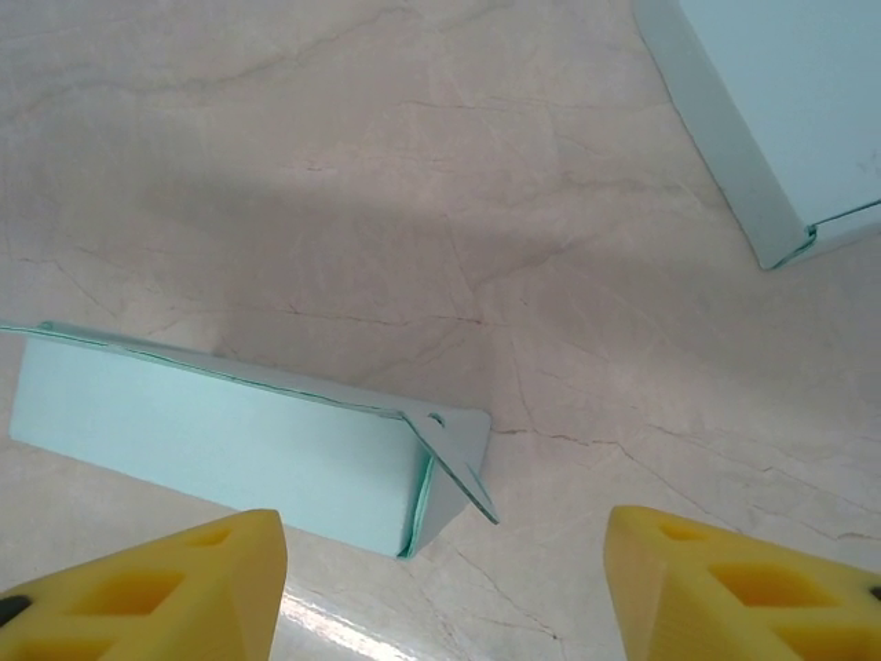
lateral correction for the paper box at 772,79: right
tool-frame up/down offset to the paper box at 772,79 (centimetres): 6.9 up
jaw tips to the paper box at 772,79 forward along the gripper's pointing direction (centimetres): 16.4
